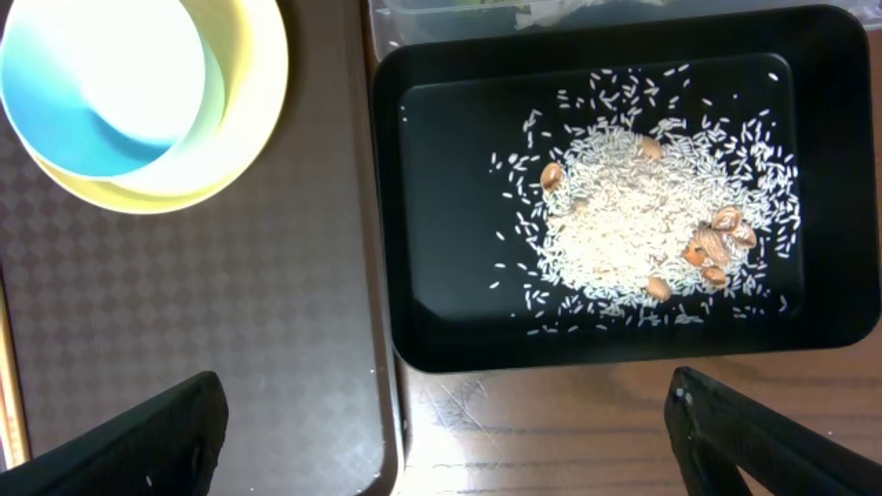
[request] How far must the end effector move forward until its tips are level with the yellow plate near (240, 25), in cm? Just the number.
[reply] 24.0
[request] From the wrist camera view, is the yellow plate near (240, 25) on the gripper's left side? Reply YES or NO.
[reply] YES.
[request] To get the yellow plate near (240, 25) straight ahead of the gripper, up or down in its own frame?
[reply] up
